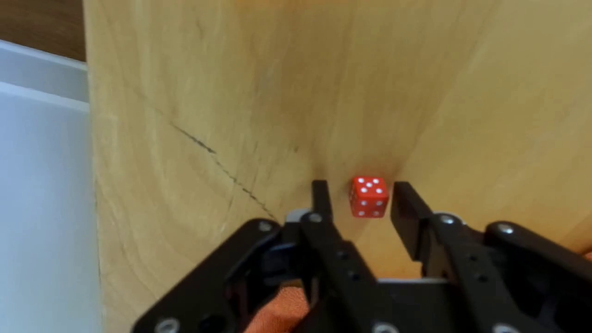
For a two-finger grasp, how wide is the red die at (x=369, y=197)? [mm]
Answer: Approximately 19 millimetres.
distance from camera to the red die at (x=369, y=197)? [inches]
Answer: Approximately 6.4 inches.
